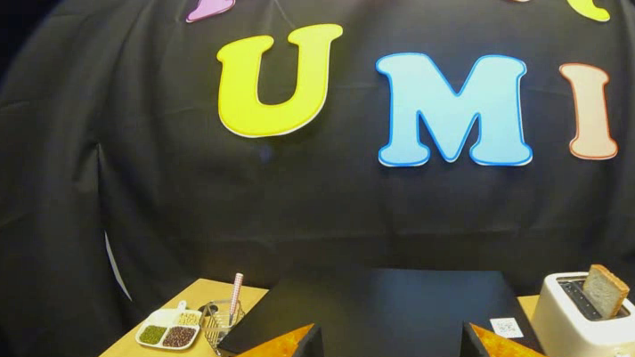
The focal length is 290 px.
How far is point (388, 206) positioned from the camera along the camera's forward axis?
0.597 m

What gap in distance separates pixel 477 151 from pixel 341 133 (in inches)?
11.66

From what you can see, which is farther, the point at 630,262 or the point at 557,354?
the point at 630,262

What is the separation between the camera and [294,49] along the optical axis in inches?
24.66

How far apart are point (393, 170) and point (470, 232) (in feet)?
0.776

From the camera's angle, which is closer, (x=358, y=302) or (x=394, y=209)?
(x=358, y=302)

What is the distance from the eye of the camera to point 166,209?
0.719 m

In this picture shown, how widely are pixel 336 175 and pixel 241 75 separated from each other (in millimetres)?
376

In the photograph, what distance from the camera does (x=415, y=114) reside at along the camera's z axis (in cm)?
57.0

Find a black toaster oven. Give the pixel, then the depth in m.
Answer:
[379, 322], 0.272 m

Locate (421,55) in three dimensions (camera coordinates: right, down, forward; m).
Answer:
(0.206, -0.322, 0.555)

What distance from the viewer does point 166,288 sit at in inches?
25.08

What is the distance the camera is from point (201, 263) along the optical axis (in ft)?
2.348

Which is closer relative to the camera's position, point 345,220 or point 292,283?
point 292,283

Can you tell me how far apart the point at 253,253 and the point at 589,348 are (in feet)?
2.281

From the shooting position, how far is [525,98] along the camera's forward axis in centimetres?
50.0

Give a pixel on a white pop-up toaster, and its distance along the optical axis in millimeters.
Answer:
(584, 327), 181 millimeters

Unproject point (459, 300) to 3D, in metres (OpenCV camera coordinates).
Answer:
(0.168, 0.174, 0.292)

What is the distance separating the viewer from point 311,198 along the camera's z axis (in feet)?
2.077
